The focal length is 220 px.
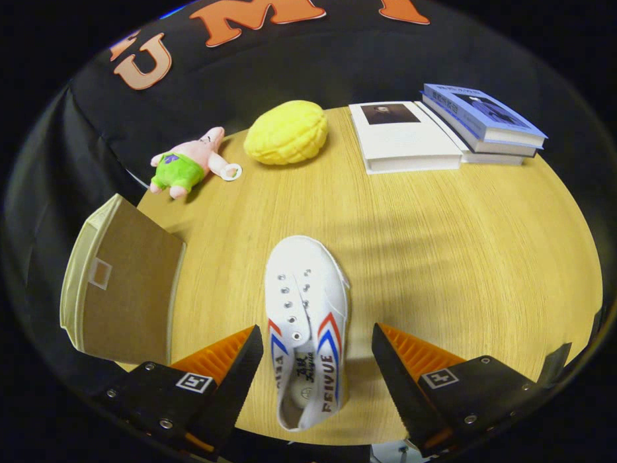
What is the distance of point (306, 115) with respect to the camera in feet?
1.13

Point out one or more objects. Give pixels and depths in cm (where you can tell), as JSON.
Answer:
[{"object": "white canvas shoe", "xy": [306, 318], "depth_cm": 18.3}, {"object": "white book", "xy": [403, 136], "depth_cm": 33.0}, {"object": "wooden table", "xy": [449, 258], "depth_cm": 22.8}, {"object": "beige storage box", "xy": [115, 285]}, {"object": "yellow bumpy cushion", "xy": [287, 133], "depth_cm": 34.5}]

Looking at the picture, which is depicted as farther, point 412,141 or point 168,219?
point 168,219

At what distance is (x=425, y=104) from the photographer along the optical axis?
40.4 centimetres

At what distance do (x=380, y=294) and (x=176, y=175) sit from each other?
49.2 cm

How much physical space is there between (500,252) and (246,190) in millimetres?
459

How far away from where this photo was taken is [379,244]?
0.889 ft

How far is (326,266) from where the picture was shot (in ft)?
0.71

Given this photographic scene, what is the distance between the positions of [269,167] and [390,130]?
0.857 ft

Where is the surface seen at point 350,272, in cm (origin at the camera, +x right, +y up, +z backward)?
(5.1, -5.8, -26.0)

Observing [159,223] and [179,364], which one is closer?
[179,364]

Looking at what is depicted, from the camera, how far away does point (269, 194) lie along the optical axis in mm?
392

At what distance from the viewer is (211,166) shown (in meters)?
0.47

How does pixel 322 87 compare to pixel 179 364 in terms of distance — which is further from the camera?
pixel 322 87

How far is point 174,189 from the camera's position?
42.1 centimetres

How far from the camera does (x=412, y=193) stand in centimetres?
30.0

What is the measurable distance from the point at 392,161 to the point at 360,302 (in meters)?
0.25

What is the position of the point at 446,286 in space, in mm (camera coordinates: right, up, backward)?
(161, -73, -211)
